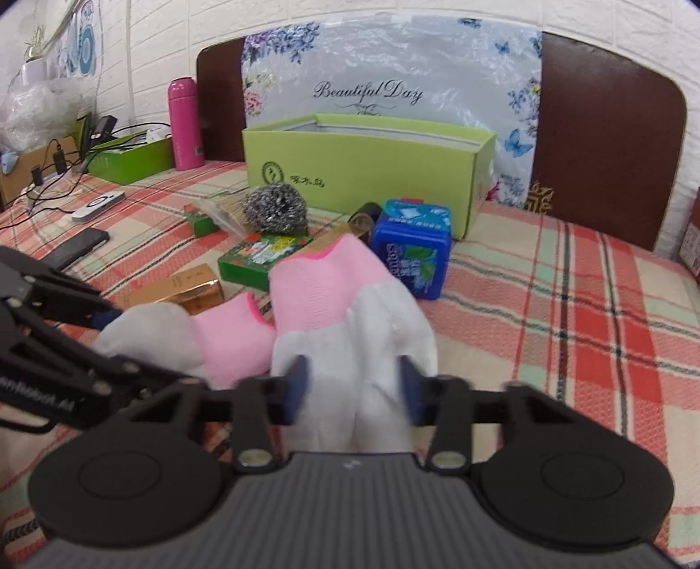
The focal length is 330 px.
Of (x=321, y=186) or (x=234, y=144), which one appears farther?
(x=234, y=144)

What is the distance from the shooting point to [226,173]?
1.685ft

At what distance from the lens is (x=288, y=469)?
5.4cm

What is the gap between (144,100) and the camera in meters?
0.694

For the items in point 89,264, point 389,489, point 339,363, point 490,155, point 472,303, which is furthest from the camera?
point 490,155

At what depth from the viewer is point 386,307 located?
0.522 ft

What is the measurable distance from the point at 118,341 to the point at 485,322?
22.9 centimetres

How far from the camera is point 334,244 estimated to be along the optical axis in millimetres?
222

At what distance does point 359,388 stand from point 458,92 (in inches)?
15.45

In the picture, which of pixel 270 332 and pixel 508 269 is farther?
pixel 508 269

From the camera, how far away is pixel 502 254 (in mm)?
290

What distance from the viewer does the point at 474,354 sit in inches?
7.68

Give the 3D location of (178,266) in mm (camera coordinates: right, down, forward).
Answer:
(-163, -17, 284)

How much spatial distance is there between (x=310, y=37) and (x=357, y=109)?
0.146m

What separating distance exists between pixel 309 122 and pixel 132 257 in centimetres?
32.5

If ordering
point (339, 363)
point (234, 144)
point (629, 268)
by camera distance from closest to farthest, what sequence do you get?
point (339, 363) < point (629, 268) < point (234, 144)

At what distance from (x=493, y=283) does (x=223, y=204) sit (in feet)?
0.880

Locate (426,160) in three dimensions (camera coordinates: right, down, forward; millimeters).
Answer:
(68, -110, 274)

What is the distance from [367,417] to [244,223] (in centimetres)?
25.1

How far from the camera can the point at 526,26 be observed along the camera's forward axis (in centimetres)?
27.2

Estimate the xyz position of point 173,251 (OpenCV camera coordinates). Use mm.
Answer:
(-182, -34, 305)

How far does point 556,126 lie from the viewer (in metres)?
0.315

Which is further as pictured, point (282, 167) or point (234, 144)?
point (234, 144)
